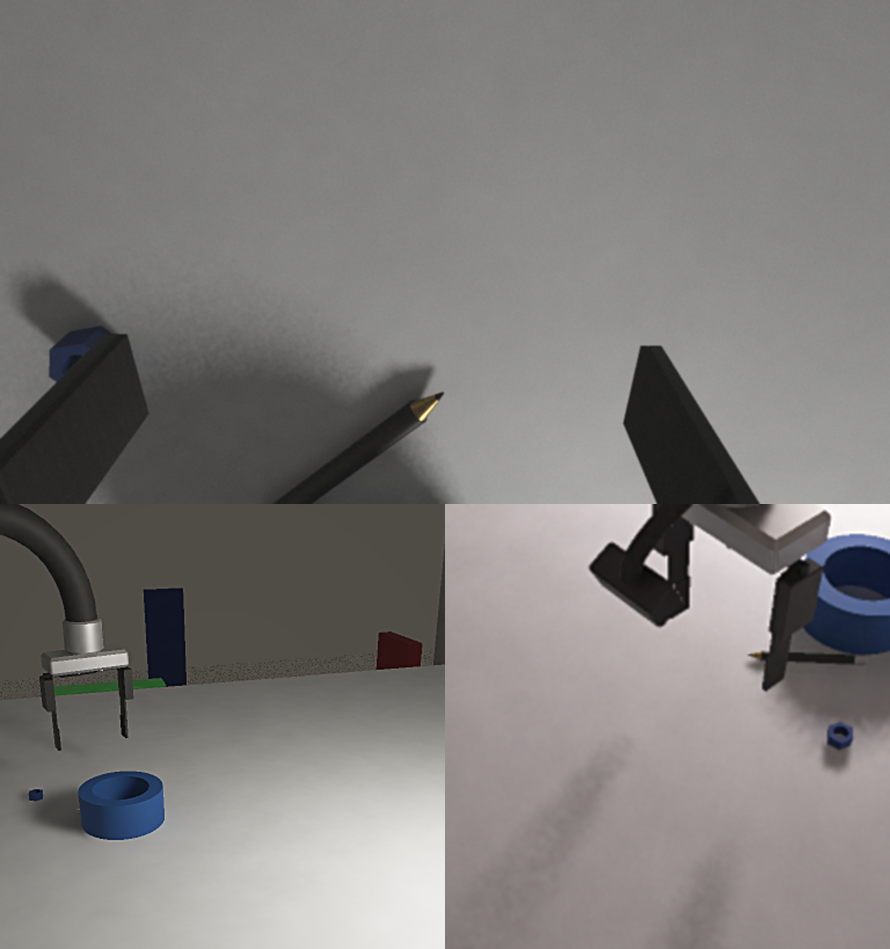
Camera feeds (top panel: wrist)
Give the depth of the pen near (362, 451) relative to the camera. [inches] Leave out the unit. 7.3
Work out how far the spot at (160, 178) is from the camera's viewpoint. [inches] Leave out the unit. 6.0
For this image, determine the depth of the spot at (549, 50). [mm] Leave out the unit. 137
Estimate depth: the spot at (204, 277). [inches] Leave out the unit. 6.5
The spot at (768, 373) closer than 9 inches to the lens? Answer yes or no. yes
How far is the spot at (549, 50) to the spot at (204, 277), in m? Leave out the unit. 0.121
